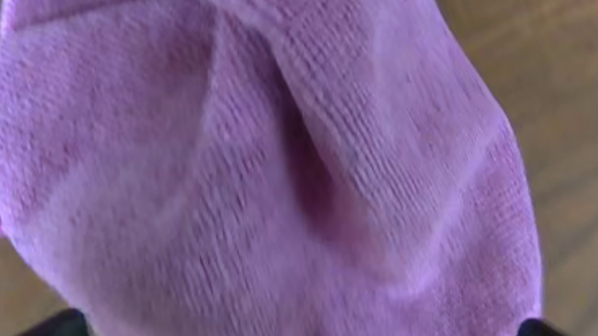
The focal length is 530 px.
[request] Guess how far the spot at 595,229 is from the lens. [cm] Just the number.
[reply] 15.6
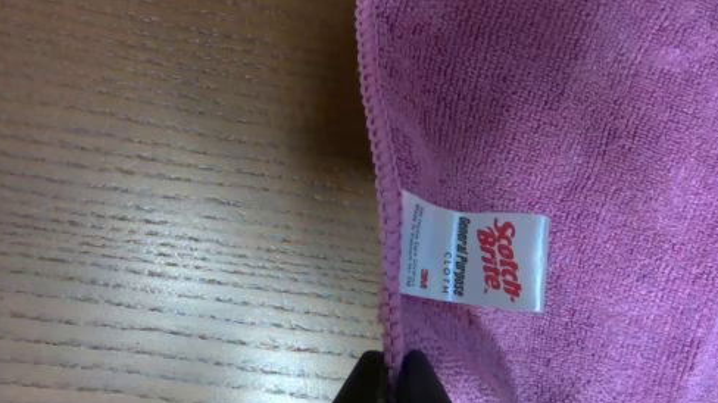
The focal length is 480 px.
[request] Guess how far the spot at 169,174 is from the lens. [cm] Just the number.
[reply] 13.2
